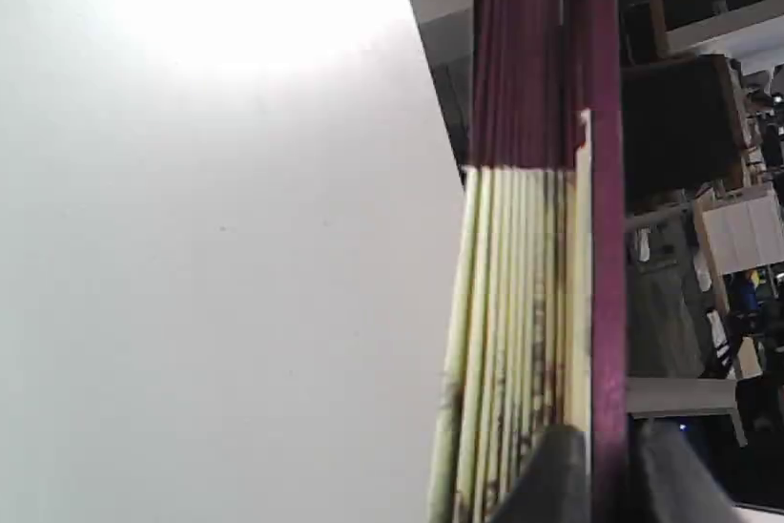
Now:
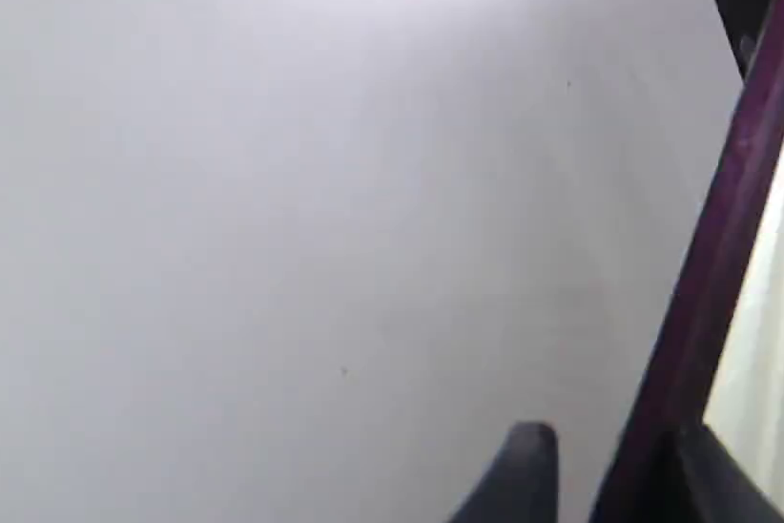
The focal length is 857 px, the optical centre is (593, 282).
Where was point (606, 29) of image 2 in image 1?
[294, 169]
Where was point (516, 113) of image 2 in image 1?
[121, 264]
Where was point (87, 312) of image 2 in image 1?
out of view
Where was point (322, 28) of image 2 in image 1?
out of view
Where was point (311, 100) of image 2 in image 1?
out of view
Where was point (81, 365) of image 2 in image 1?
out of view
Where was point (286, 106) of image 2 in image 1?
out of view
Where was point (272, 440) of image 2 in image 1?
out of view
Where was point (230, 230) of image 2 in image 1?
out of view
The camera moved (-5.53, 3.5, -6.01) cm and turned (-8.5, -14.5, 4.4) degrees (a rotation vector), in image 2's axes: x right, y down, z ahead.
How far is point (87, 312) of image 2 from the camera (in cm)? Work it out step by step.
Same point in image 1: out of view, so can't triangulate
Estimated depth ~ 21.6 cm
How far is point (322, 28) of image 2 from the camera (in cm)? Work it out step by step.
Same point in image 1: out of view, so can't triangulate
Estimated depth ~ 32.0 cm
